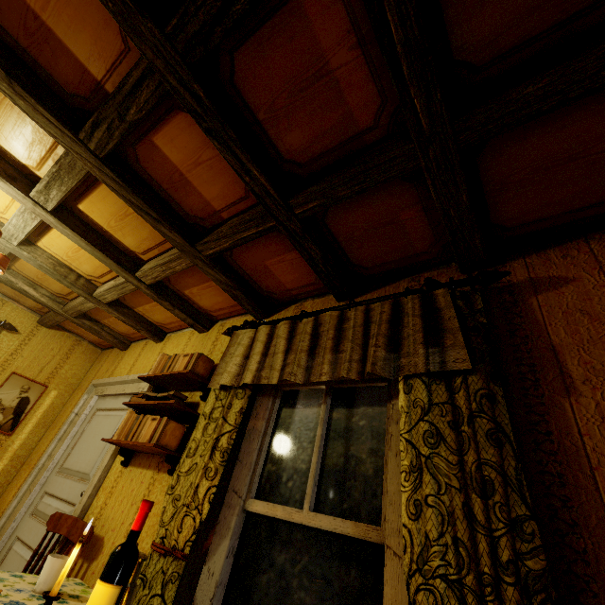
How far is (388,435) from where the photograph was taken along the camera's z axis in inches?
59.7

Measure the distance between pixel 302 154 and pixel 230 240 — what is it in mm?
760

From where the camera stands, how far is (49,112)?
158cm

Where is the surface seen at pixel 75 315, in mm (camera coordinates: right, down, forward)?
(-2688, 151, 3576)

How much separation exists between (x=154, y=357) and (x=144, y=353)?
0.34m

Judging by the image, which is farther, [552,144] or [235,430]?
[235,430]

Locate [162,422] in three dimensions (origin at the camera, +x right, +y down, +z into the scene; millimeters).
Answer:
(-1022, 871, 2203)

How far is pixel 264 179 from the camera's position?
1613 mm

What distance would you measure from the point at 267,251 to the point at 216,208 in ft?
1.49

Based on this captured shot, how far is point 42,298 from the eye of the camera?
11.3ft

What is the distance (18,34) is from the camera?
4.70ft

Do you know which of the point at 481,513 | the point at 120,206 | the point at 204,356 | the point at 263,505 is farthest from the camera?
the point at 204,356

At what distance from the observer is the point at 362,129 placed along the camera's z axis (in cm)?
143

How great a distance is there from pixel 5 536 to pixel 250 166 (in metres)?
4.17

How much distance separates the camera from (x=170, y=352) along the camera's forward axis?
3.33 meters

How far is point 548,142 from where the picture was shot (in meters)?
1.32

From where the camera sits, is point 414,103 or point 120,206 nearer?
point 414,103

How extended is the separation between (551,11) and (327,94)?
2.63 feet

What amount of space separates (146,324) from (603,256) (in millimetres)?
3856

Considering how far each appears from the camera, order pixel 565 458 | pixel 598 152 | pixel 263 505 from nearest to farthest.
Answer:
pixel 565 458
pixel 598 152
pixel 263 505

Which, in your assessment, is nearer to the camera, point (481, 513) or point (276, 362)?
point (481, 513)

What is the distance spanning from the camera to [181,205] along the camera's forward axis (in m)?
2.05

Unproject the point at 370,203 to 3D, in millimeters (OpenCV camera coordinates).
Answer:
(387, -565, 1731)
